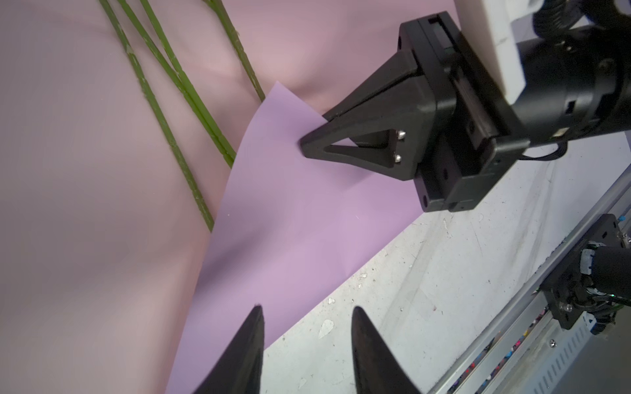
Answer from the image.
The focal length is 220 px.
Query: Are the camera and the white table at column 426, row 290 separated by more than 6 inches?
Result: Yes
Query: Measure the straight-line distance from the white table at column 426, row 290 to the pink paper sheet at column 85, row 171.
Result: About 12.5 inches
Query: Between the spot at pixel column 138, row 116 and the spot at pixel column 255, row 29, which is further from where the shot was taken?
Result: The spot at pixel column 255, row 29
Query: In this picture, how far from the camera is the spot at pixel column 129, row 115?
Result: About 6.5 inches
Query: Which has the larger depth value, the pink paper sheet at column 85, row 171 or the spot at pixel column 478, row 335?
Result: The spot at pixel column 478, row 335
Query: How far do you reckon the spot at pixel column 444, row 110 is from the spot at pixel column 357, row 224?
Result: About 5.0 inches
